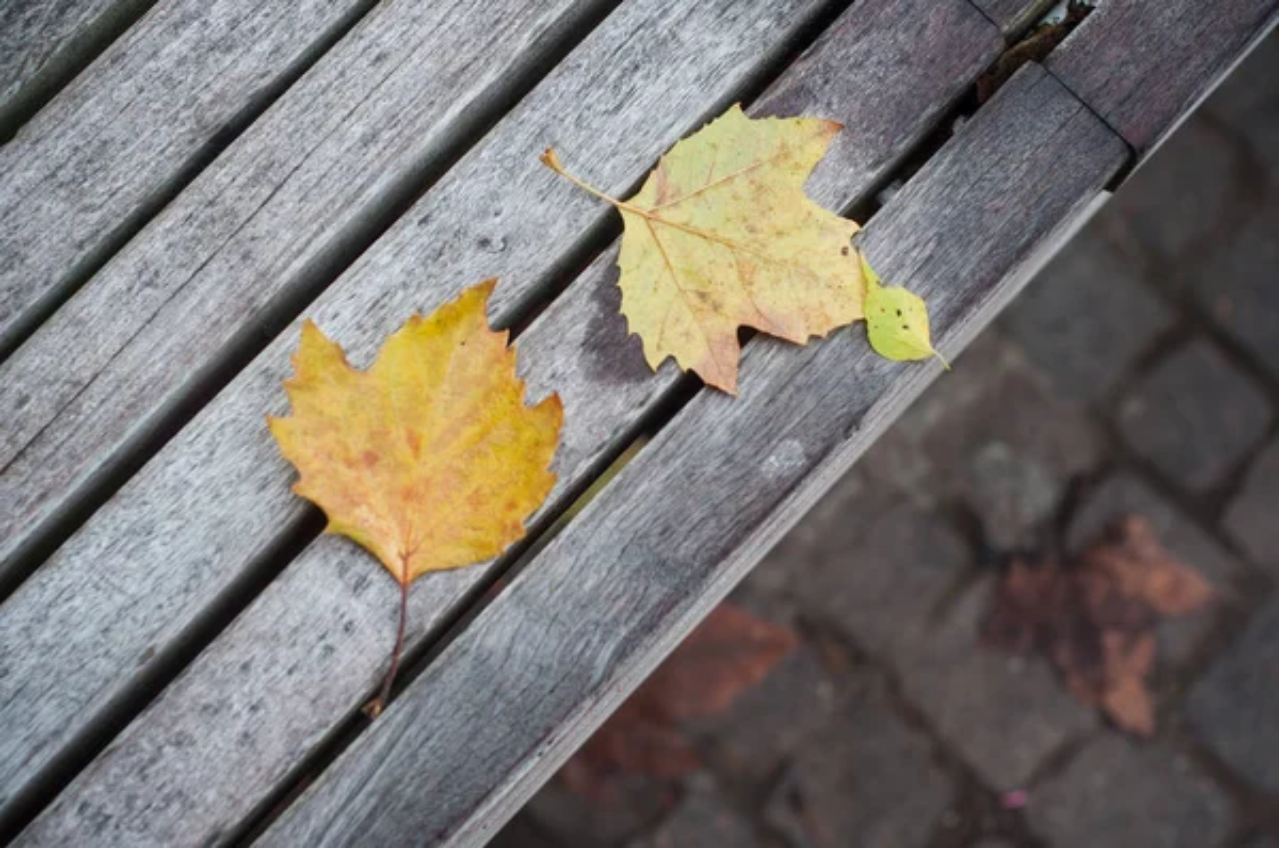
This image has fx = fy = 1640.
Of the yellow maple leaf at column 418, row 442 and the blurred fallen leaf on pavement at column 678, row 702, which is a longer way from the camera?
The blurred fallen leaf on pavement.

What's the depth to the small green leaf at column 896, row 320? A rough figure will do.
0.63 m.

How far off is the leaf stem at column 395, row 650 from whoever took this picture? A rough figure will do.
0.61 m.

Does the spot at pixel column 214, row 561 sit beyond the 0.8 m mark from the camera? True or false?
False.

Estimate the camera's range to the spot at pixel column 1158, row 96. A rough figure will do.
0.65 m.

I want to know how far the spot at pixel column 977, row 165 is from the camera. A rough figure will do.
0.64 m.

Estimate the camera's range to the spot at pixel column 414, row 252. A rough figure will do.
0.63 m.

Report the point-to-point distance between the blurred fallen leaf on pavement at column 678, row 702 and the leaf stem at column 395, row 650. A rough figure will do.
0.41 m.

